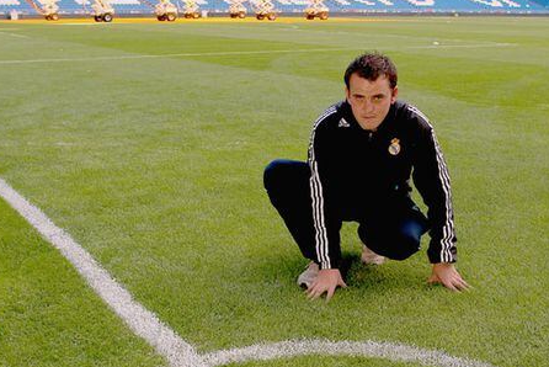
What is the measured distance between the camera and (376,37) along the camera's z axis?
2364cm

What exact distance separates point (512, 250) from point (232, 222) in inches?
70.1

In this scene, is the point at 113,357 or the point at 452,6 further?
the point at 452,6

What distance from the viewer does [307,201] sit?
131 inches

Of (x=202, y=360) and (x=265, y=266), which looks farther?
(x=265, y=266)

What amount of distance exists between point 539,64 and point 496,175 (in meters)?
10.0

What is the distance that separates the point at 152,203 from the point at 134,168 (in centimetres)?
102

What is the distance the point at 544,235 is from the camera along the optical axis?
12.9 ft

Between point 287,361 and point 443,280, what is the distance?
105 centimetres

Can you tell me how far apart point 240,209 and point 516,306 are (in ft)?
6.92

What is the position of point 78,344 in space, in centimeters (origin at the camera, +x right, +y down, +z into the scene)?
(-82, 67, 268)

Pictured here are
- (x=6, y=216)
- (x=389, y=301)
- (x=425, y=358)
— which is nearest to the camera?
(x=425, y=358)

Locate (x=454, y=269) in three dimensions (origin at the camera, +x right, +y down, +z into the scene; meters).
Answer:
(0.95, 0.45, 3.30)

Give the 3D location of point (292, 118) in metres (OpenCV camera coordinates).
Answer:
(0.23, -0.80, 7.93)

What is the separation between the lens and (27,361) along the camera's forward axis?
256 cm

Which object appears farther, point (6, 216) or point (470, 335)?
point (6, 216)

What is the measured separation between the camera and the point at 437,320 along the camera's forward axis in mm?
2885

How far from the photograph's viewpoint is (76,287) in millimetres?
3212

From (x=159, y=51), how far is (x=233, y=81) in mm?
6679

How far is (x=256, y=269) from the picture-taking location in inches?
138

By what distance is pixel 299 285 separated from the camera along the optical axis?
329 cm

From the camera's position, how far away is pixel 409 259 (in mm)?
3690

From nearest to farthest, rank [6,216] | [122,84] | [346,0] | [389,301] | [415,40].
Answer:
[389,301] < [6,216] < [122,84] < [415,40] < [346,0]
